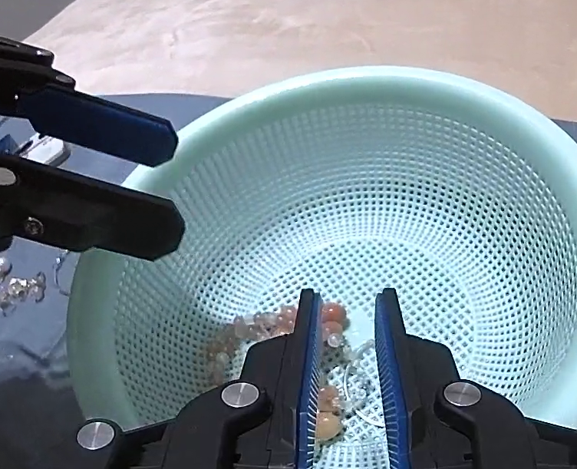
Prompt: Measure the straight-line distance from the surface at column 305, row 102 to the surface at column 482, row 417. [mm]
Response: 186 millimeters

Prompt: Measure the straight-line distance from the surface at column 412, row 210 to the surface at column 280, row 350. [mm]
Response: 163 millimeters

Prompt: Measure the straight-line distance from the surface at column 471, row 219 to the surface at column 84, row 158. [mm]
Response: 320 millimeters

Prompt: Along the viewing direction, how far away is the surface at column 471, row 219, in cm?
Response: 22.2 centimeters

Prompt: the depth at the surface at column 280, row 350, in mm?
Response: 98 millimeters

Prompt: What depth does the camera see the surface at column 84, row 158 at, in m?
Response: 0.384 meters

